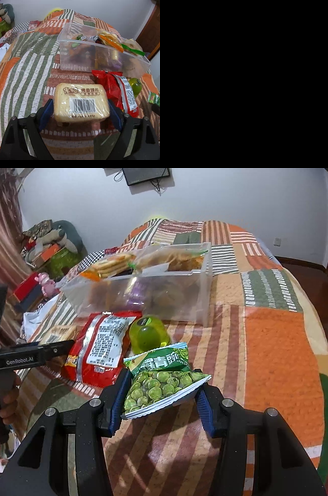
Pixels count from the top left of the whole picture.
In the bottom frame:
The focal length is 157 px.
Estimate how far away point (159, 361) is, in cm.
11.2
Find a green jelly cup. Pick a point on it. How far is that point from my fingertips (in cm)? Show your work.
Where the fingertips would meet: pixel (161, 378), depth ≈ 12.9 cm
Green jelly cup: pixel (148, 336), depth ≈ 16.7 cm
Ahead = object depth − fingertip depth = 16.7 − 12.9 = 3.8 cm
Right of the fingertips ≈ -1.3 cm
Down from the fingertips ≈ -3.6 cm
Total distance = √(ahead² + right² + down²) = √(3.8² + (-1.3)² + (-3.6)²) = 5.4 cm
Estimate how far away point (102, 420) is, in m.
0.065
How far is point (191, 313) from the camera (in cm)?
19.5
